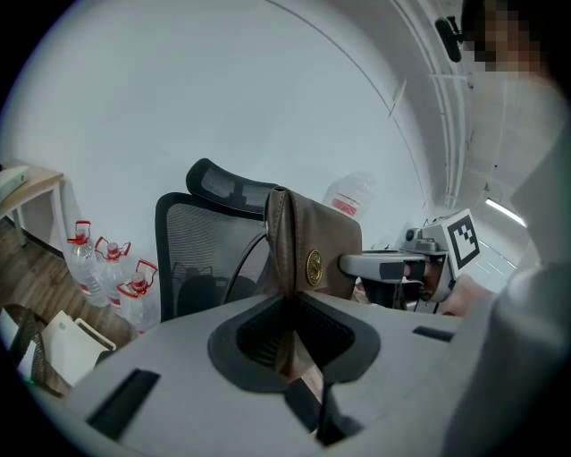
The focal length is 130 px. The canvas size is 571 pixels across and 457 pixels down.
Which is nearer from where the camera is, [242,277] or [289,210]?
[289,210]

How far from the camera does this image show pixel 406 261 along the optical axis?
116 mm

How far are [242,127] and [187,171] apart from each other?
0.355 meters

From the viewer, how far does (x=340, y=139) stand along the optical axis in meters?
0.804

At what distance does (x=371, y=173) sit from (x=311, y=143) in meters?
0.706

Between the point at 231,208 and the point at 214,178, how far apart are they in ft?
0.395

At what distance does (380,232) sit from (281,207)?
79.44 inches

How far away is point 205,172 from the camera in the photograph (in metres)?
0.374

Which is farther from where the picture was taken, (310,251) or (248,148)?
(248,148)

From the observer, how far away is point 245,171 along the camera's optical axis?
684 millimetres

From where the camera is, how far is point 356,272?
14.4cm

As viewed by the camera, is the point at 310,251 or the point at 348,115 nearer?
the point at 310,251

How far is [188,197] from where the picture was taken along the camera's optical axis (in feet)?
1.401

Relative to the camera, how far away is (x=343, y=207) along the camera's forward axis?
0.841 meters

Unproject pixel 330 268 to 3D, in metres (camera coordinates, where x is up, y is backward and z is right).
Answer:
(-0.045, -0.143, 0.050)

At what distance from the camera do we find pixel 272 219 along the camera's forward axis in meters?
0.101

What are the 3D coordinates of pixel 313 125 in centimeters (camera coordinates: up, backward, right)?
(63.2, -69.9, 16.9)

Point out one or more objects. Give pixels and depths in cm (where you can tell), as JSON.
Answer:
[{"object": "chair", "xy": [200, 260], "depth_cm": 43.0}, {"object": "bag", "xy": [312, 241]}]
